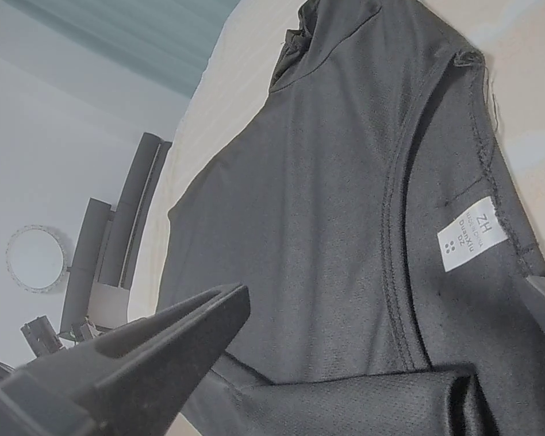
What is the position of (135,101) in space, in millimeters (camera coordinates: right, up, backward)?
(-1208, 897, -2427)

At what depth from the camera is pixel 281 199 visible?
0.257 m

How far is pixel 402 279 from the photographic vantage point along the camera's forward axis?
0.134m

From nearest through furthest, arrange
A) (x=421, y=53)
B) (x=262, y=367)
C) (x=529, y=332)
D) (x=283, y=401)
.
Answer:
(x=529, y=332)
(x=421, y=53)
(x=283, y=401)
(x=262, y=367)

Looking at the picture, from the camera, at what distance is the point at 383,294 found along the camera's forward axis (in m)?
0.142

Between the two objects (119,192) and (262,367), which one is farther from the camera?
(119,192)

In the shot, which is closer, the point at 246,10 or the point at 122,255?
the point at 246,10

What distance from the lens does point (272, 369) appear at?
216 millimetres

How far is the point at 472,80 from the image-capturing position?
4.26 inches

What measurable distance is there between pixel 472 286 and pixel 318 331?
0.103m

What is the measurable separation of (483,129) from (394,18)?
0.414 ft

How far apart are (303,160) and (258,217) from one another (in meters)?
0.077

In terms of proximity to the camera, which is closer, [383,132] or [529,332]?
[529,332]

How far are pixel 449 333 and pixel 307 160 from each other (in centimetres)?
16.3

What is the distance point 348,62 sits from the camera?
21.3 cm

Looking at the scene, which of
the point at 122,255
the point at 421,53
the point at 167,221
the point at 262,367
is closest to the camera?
the point at 421,53

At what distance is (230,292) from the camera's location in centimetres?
10.2

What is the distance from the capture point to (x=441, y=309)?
114 millimetres

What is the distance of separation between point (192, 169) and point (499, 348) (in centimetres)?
63.1

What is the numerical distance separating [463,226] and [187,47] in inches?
95.73

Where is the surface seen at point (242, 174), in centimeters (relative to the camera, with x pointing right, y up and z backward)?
(-3.6, 4.9, -35.7)

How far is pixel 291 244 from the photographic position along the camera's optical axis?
22.9 cm

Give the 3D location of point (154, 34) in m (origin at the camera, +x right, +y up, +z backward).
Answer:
(-0.962, 1.258, -1.972)
